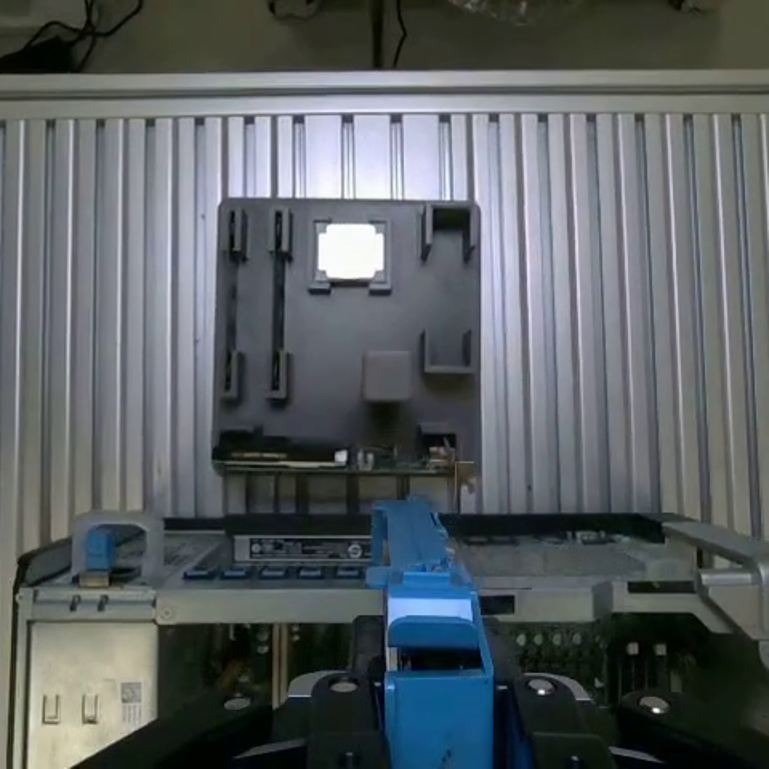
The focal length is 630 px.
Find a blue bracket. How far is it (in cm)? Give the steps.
Pixel: (436, 708)
Opposite edges: (387, 641), (482, 629)
Size in the image = sqrt((482 - 387)^2 + (641 - 629)^2) = 96 px
Physical size ≈ 1.9 cm
Depth = focal length * physical size / size in the image = 630 * 1.9 / 96 = 12.5 cm
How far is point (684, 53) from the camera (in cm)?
139.7
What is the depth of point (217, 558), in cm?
41.3
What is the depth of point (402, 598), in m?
0.132
